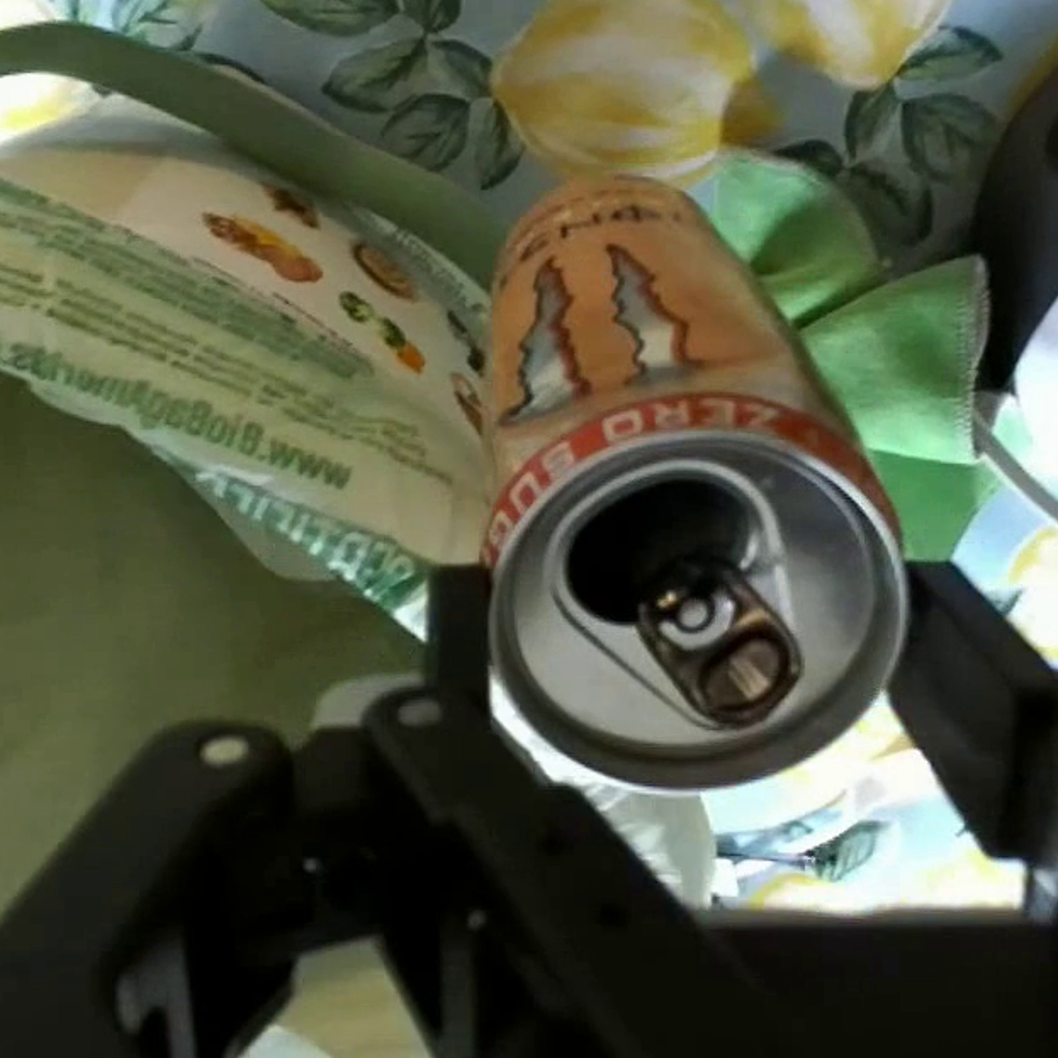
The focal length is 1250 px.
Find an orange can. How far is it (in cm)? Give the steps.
Position in the image: (676, 459)
Edge pixels: (496, 493), (874, 471)
Size in pixels = √((874 − 496)² + (493 − 471)²) = 379 px
Real size ≈ 4.8 cm
Distance = focal length × real size ÷ size in pixels = 1250 × 4.8 ÷ 379 = 15.8 cm
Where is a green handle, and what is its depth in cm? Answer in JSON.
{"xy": [269, 119], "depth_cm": 32.6}
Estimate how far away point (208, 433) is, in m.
0.233
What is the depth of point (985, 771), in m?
0.137
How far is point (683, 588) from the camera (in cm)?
16.1
